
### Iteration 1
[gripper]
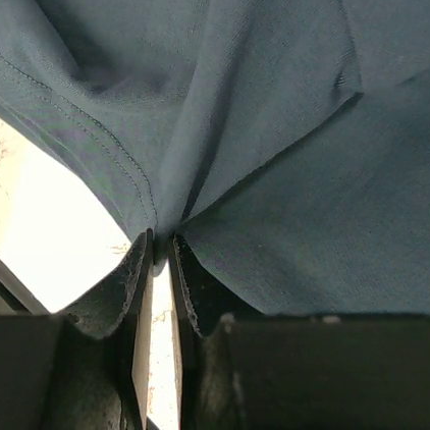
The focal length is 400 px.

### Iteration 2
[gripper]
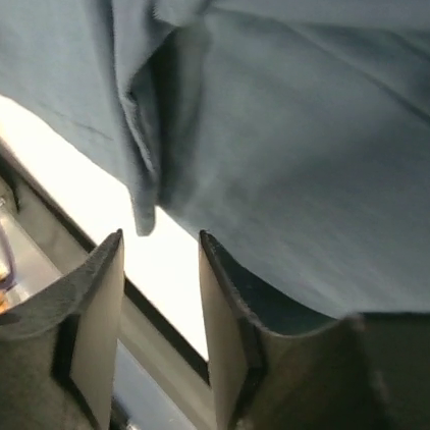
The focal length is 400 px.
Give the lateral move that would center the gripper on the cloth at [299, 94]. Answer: 3.9 centimetres right
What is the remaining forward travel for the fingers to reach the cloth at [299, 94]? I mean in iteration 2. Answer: 0.9 centimetres
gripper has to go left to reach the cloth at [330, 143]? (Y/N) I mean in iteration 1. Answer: N
